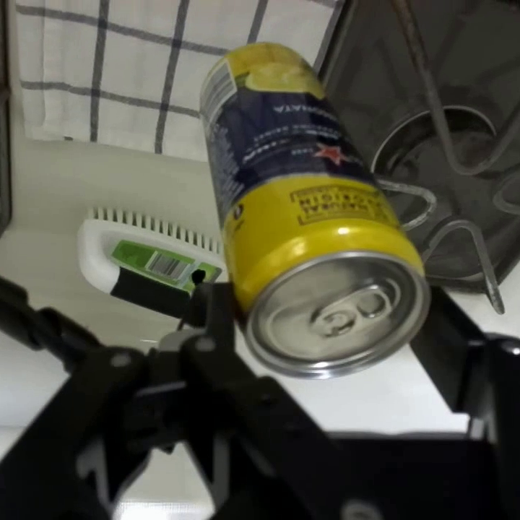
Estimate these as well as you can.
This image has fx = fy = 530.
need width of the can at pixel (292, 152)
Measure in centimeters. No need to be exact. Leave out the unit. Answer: 5
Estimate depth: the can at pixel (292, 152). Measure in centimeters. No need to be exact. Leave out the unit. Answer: 16
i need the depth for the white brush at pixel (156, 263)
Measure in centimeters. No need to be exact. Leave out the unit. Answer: 36
